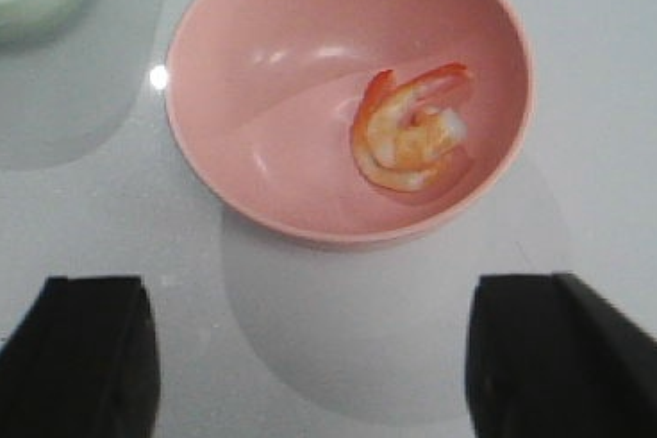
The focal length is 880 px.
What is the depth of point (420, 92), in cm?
35.9
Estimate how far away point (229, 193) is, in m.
0.310
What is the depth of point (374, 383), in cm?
32.2
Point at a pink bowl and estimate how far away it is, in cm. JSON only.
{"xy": [279, 47], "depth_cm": 37.2}
